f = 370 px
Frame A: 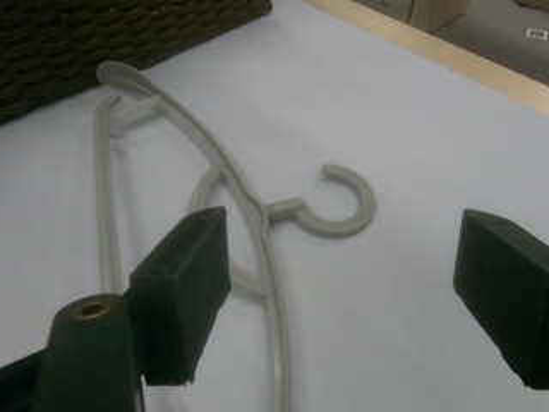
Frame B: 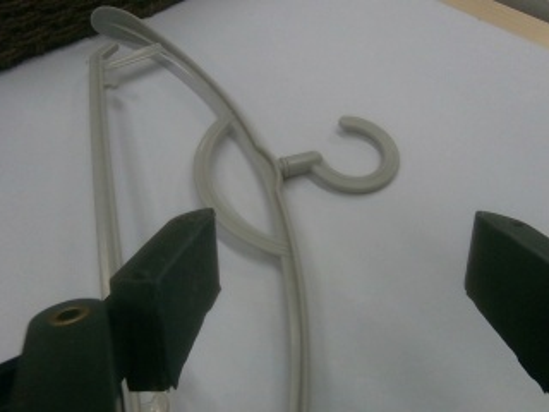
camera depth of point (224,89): 29.2cm
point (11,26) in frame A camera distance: 31.2cm
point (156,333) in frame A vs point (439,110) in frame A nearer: point (156,333) in frame A
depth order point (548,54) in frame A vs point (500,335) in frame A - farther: point (548,54) in frame A
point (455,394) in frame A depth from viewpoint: 18.8cm
